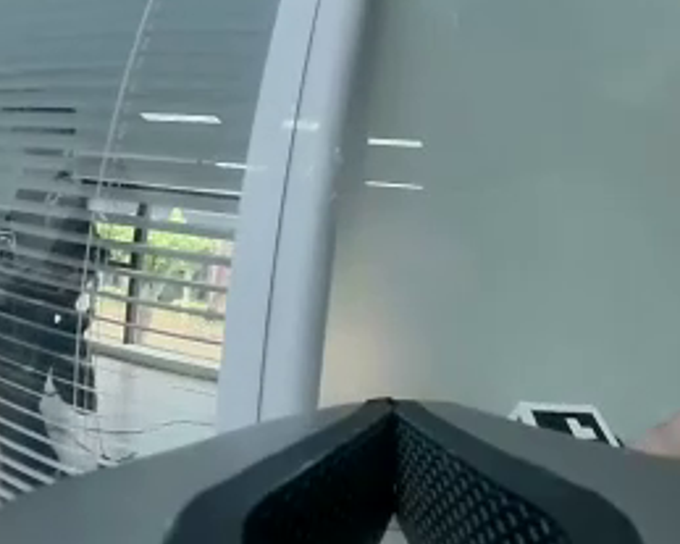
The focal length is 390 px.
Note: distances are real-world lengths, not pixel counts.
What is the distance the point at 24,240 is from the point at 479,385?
0.45 m

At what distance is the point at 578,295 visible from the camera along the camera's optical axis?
30.3 cm

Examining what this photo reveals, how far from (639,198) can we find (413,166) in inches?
8.22

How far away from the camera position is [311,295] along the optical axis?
30.6 centimetres

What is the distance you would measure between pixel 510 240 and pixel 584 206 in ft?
0.24

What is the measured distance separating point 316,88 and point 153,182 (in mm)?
165

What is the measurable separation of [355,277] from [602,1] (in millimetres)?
367

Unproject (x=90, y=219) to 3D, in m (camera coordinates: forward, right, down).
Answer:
(0.343, -0.232, -0.042)

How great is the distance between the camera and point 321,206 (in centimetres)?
30.3

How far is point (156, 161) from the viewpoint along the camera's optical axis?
1.090ft

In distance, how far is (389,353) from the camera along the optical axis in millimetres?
330

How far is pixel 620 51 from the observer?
0.28m

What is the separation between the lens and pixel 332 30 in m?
0.29

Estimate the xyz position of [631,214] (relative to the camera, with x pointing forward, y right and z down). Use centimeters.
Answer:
(29.1, 25.6, -4.4)

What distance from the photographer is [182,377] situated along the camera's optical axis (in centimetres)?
33.1

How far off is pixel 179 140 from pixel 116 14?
6.91 inches

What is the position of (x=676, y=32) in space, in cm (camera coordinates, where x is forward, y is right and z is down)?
(27.1, 34.1, -23.6)

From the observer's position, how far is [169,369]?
0.33 meters
